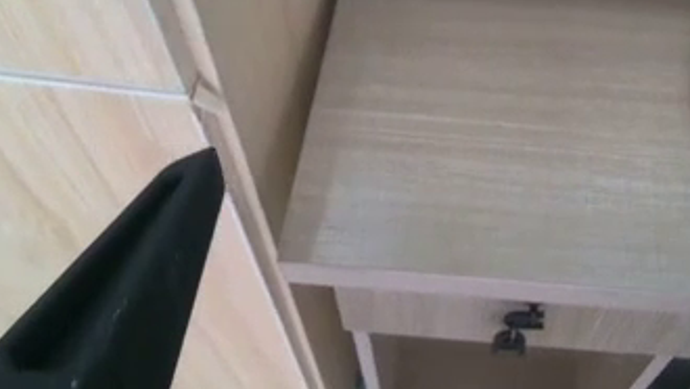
| camera depth of point (521, 208) (centimetres) | 47.5 |
| point (337, 241) range from camera (centimetres) | 47.1 |
| point (331, 172) z distance from camera (centimetres) | 50.4 |
| deeper of point (371, 235) and point (159, 82) | point (371, 235) |
| sensor-to-point (40, 86) distance (centimetres) | 42.4 |
| point (226, 40) observed depth (centimetres) | 41.8 |
| estimated 3D distance, point (159, 82) to point (371, 235) (centimetres) | 16.6 |
